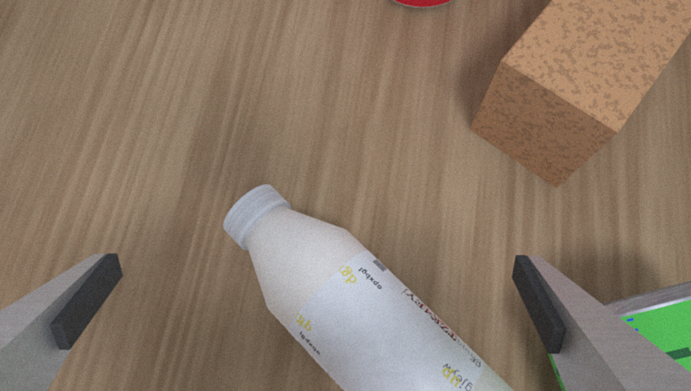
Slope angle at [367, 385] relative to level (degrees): 40 degrees
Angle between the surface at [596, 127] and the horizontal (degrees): 90 degrees
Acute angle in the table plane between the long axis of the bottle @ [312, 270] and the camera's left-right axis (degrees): 45 degrees
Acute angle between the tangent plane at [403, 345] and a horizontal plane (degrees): 9 degrees
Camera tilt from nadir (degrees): 19 degrees
